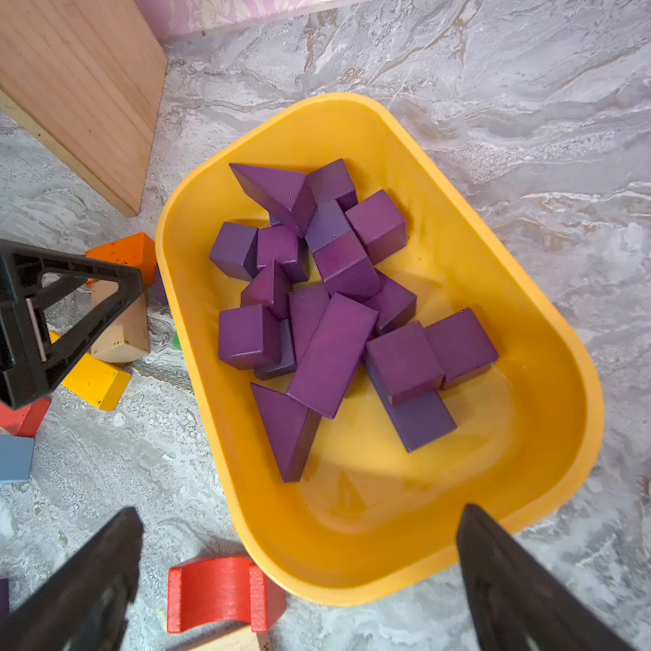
You point straight at the red arch block at (215, 588) after moving 4.5 cm left and 13.1 cm down.
Measured along the approach axis, the fingertips are short of the red arch block at (215, 588) by 5.8 cm.
